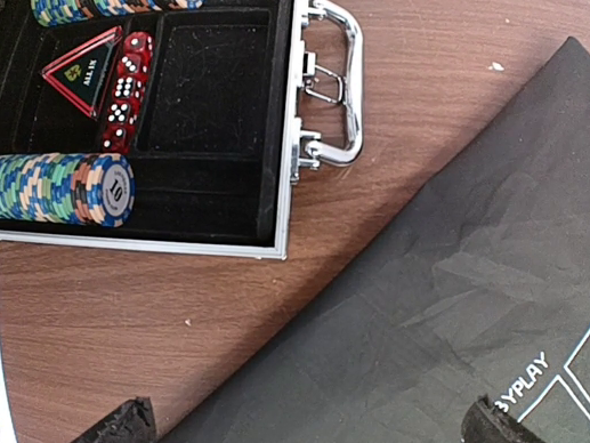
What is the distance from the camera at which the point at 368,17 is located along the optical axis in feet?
0.76

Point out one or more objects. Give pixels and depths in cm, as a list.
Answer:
- open case (285, 117): 18.6 cm

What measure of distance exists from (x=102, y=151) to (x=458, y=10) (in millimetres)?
254

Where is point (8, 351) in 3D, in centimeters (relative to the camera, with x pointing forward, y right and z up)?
(20.7, -20.2, -8.9)

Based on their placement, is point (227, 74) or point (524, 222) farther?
point (227, 74)

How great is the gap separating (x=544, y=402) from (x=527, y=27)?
0.26 m

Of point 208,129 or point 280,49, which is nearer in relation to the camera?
point 280,49

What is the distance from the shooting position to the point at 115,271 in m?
0.21

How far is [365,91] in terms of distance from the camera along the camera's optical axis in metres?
0.22

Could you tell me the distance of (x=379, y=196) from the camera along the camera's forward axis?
0.701 ft

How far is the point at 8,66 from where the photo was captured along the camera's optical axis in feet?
0.63

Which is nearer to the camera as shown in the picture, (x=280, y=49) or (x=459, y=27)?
(x=280, y=49)

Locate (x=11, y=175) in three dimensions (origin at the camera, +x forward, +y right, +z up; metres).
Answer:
(0.177, -0.161, 0.027)

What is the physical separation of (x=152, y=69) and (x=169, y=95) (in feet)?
0.07

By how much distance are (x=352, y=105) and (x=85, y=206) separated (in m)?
0.15

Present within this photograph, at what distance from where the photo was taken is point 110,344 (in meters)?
0.21

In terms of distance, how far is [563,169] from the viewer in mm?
195

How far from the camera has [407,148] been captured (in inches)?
8.54
